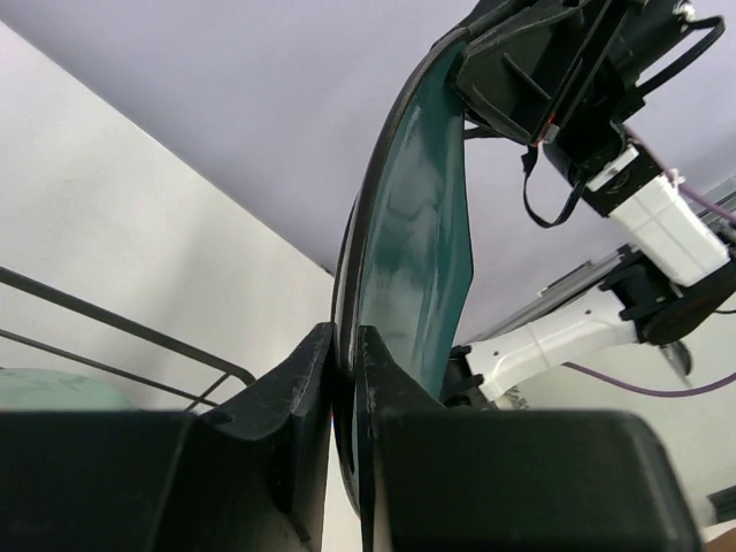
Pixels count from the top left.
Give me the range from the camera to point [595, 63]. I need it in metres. roughly 0.235 metres
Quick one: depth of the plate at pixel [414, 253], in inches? roughly 7.4 inches
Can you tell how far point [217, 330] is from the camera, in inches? roughly 19.0 inches
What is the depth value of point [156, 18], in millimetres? roughly 567 millimetres
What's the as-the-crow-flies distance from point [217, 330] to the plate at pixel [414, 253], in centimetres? roughly 34.9 centimetres
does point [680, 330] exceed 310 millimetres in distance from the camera yes
